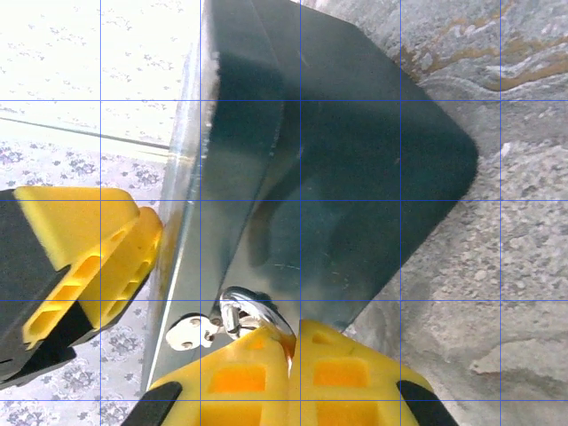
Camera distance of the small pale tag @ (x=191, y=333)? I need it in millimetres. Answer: 106 mm
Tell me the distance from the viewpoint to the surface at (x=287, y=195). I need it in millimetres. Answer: 81 mm
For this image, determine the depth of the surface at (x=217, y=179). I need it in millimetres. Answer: 70 mm
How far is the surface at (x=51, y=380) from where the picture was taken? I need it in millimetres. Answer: 577 mm
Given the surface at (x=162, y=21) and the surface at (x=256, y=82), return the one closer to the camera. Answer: the surface at (x=256, y=82)
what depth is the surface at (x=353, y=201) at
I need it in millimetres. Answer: 86 mm
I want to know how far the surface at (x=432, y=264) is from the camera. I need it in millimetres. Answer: 105 mm
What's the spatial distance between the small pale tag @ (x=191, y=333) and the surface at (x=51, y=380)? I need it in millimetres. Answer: 644 mm
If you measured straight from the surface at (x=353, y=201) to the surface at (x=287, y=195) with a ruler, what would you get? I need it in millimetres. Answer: 17 mm
